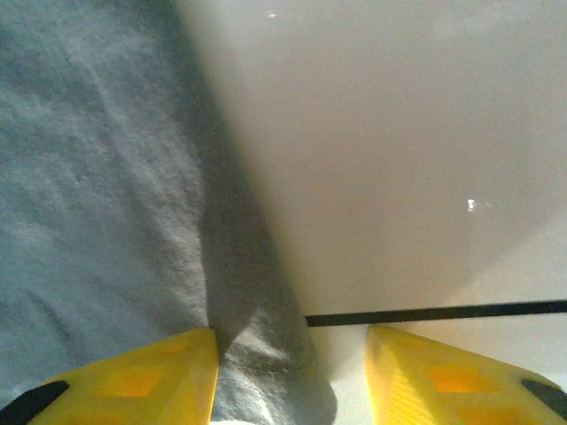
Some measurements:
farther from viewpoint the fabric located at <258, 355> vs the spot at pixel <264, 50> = fabric located at <258, 355>
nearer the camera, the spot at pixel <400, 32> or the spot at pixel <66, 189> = spot at pixel <400, 32>
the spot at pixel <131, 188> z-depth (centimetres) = 8
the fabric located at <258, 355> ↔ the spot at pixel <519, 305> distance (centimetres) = 7
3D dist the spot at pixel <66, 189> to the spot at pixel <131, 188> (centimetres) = 2
